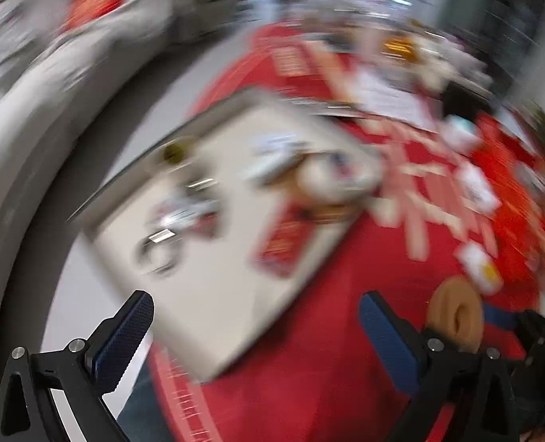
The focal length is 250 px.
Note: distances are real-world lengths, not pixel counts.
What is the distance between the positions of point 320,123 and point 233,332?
9.93 inches

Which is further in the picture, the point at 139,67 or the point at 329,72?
the point at 139,67

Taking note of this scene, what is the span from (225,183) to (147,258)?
0.364 feet

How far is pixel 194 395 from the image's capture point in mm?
160

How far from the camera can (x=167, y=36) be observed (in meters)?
0.985

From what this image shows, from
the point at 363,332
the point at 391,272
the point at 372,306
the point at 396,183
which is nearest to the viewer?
the point at 372,306

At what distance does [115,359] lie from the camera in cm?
6.2

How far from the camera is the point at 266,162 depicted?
0.825 feet

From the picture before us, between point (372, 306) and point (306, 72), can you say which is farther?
point (306, 72)

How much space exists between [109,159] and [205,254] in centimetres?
86.7

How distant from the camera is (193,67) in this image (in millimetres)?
1155

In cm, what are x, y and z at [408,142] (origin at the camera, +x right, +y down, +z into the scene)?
(21.3, -12.1, 32.6)

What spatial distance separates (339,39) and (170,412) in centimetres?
78.1

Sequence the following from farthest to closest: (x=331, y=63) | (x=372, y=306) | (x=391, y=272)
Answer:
(x=331, y=63), (x=391, y=272), (x=372, y=306)

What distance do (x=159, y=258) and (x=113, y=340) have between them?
0.157 meters

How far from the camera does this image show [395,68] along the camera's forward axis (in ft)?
1.227

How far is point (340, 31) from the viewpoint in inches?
18.51

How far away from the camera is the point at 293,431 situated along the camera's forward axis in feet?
0.496

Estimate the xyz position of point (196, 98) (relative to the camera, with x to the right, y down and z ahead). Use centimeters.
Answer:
(-35.0, -58.0, 100.8)

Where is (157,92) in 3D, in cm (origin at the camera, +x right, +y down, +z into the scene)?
(-56.9, -65.2, 101.1)

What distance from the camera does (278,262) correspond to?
0.678 feet

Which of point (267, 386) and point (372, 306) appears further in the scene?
point (267, 386)

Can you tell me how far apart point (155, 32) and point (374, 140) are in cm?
117.0
